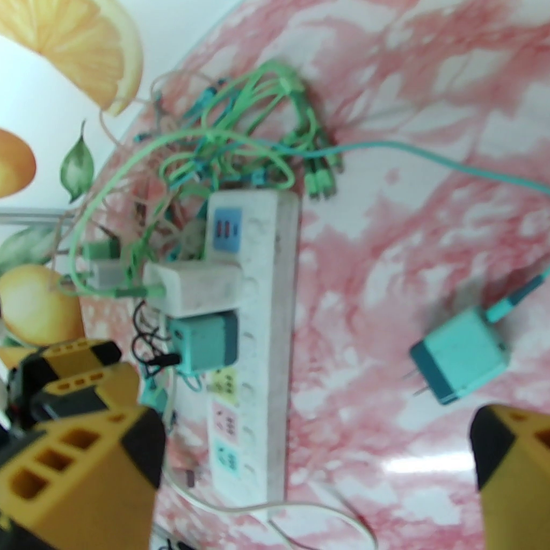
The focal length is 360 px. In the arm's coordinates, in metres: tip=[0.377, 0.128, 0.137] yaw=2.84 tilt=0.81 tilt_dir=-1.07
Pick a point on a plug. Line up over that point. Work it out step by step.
Plug: pixel (462, 354)
Where the gripper would land: (444, 361)
Error right in the image ≈ 0.009 m
Error up in the image ≈ 0.004 m
Image right, in the arm's axes = (cos(yaw), sin(yaw)) = (cos(2.84), sin(2.84)) = (-0.955, 0.297)
Image up, in the arm's axes = (-sin(yaw), cos(yaw)) = (-0.297, -0.955)
Move = error right × image right + error up × image up = 0.009 × (-0.955, 0.297) + 0.004 × (-0.297, -0.955) = (-0.010, -0.001) m
Target = tip + move = (0.377, 0.128) + (-0.010, -0.001) = (0.367, 0.127) m
Distance to move = √((-0.010)² + (-0.001)²) = 0.010 m
Lined up to begin with (within 0.02 m)? 0.010 < 0.02, so yes
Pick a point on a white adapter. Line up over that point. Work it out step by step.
White adapter: pixel (197, 287)
Where the gripper would land: (444, 361)
Error right in the image ≈ -0.147 m
Error up in the image ≈ 0.039 m
Image right, in the arm's axes = (cos(yaw), sin(yaw)) = (cos(2.84), sin(2.84)) = (-0.955, 0.297)
Image up, in the arm's axes = (-sin(yaw), cos(yaw)) = (-0.297, -0.955)
Move = error right × image right + error up × image up = -0.147 × (-0.955, 0.297) + 0.039 × (-0.297, -0.955) = (0.129, -0.081) m
Target = tip + move = (0.377, 0.128) + (0.129, -0.081) = (0.506, 0.047) m
Distance to move = √(0.129² + (-0.081)²) = 0.152 m
Lined up to begin with (within 0.02 m)? 0.152 ≥ 0.02, so no
